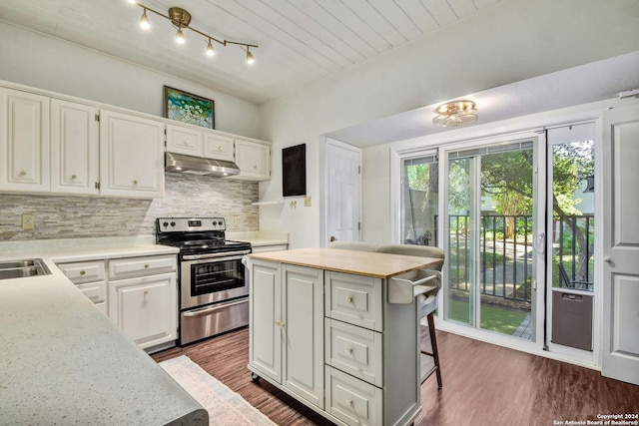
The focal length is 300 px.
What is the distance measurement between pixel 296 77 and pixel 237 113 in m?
1.00

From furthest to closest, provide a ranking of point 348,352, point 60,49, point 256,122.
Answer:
point 256,122
point 60,49
point 348,352

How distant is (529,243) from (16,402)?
3280mm

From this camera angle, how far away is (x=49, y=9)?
215 cm

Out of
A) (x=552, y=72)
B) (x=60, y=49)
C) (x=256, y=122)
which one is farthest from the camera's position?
(x=256, y=122)

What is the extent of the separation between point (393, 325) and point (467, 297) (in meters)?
1.98

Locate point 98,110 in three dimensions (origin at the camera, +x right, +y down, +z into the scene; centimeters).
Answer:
(-183, -85, 248)

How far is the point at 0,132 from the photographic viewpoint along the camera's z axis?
2086 mm

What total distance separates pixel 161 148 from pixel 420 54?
8.02 ft

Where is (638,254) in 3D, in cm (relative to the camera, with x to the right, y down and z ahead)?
(221, 29, 208)

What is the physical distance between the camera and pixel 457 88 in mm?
2215

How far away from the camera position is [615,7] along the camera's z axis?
167cm

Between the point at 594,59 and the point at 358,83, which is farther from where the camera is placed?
the point at 358,83

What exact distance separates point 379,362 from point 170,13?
2622mm

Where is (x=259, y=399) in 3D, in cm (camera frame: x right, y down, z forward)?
(-39, 122, 195)

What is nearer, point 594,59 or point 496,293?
point 594,59

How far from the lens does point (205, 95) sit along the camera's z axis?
344 cm

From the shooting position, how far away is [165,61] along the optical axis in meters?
2.86

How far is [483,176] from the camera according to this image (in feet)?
9.67

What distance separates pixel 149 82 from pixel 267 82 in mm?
1177

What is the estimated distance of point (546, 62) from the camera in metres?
1.87

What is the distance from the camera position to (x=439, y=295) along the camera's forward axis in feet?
10.4

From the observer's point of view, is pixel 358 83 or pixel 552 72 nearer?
pixel 552 72
